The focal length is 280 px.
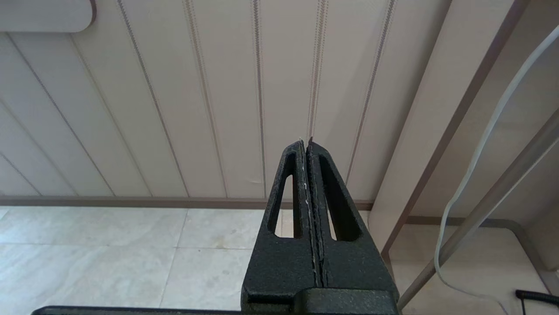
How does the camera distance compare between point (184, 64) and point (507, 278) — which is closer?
point (184, 64)

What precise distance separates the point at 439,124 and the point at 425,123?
0.06 meters

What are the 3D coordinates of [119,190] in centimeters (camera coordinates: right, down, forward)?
(-52.1, 10.1, 92.0)

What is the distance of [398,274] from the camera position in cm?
84.4

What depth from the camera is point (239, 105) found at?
674mm

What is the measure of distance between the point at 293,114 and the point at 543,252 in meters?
0.85

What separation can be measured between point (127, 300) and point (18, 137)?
524 millimetres

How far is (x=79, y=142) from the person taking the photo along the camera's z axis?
770mm

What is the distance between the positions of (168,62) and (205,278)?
568 millimetres

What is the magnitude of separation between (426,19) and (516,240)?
0.79 metres

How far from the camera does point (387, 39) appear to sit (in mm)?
555

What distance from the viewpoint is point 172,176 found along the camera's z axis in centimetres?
86.6

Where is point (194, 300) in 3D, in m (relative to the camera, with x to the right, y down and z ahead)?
(-0.229, 0.372, 0.750)

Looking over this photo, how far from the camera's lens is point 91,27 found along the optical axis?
1.799ft

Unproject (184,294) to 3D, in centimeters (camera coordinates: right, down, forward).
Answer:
(-25.8, 36.0, 76.1)

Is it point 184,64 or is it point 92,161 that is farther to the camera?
point 92,161

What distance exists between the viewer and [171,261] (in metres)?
0.83

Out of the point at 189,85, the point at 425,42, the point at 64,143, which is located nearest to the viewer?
the point at 425,42

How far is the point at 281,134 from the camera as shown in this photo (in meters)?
0.74

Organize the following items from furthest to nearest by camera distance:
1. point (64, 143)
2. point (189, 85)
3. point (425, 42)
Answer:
point (64, 143)
point (189, 85)
point (425, 42)

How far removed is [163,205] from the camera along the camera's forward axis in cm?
95.6

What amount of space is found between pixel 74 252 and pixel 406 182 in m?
0.97

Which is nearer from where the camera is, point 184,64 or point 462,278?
point 184,64
